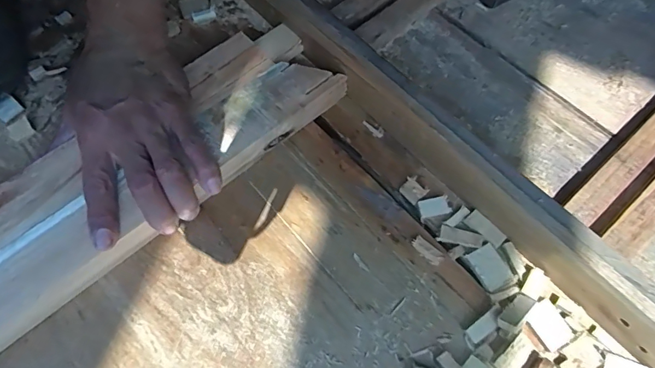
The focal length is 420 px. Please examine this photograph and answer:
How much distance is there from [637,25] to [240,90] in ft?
1.298

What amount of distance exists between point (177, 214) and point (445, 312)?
214mm

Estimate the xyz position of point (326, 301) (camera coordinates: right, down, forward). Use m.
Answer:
(-0.001, 0.089, 0.317)

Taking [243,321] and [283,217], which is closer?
[243,321]

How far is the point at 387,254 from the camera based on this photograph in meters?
0.331

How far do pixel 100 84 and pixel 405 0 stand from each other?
29.0cm

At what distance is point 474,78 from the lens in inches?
15.66

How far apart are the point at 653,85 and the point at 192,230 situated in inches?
17.03

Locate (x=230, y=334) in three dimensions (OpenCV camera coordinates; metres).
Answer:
(-0.071, 0.110, 0.309)

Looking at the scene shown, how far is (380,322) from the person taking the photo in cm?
31.0

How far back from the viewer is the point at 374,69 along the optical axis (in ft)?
1.103

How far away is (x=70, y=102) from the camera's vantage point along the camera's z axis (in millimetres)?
313

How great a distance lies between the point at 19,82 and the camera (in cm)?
40.4

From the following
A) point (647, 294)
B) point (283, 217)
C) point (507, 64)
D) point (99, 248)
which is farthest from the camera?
point (507, 64)

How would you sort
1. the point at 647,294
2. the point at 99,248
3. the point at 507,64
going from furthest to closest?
the point at 507,64 > the point at 99,248 > the point at 647,294

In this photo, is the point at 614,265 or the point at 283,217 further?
the point at 283,217

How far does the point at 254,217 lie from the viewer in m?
0.348

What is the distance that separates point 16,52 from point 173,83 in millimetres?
191

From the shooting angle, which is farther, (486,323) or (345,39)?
(345,39)

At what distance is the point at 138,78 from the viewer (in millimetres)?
325

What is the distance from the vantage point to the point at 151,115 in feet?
1.043

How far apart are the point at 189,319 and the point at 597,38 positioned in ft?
1.486

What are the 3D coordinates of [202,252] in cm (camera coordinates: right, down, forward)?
(-10.0, 5.5, 33.6)
